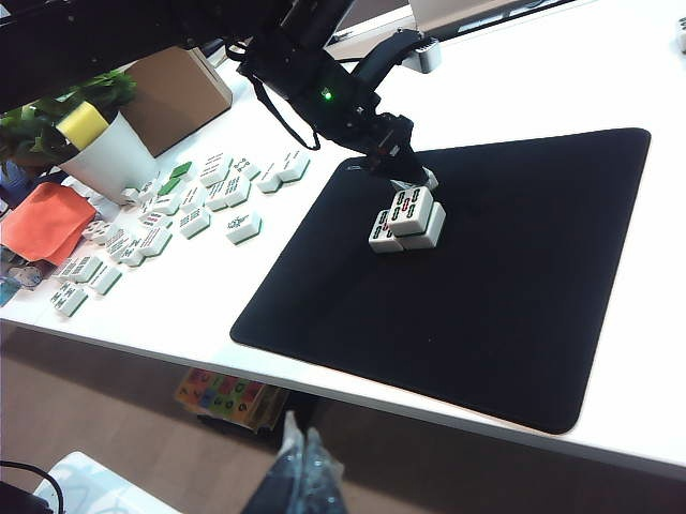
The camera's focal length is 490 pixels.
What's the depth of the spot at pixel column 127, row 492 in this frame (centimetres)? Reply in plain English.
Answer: The estimated depth of the spot at pixel column 127, row 492 from the camera is 49.7 centimetres.
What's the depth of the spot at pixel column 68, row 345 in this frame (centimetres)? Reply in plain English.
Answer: The estimated depth of the spot at pixel column 68, row 345 from the camera is 235.0 centimetres.
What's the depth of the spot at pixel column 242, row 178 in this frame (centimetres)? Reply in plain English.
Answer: The estimated depth of the spot at pixel column 242, row 178 from the camera is 75.6 centimetres.
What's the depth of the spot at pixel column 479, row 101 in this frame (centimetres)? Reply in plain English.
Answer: The estimated depth of the spot at pixel column 479, row 101 from the camera is 59.7 centimetres.
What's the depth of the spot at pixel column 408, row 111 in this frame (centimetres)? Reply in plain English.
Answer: The estimated depth of the spot at pixel column 408, row 111 from the camera is 66.6 centimetres.
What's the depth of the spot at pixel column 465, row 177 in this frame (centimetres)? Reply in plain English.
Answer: The estimated depth of the spot at pixel column 465, row 177 from the camera is 51.2 centimetres.
